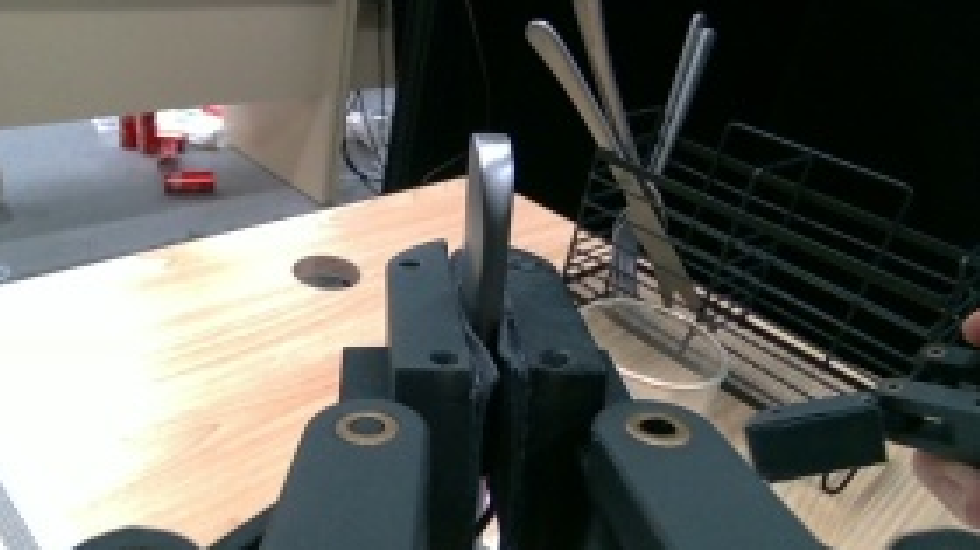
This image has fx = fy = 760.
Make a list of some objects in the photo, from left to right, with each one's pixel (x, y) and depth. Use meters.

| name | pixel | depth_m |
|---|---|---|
| red can | [148, 138] | 2.382 |
| red can | [176, 180] | 2.152 |
| white paper cup | [666, 355] | 0.392 |

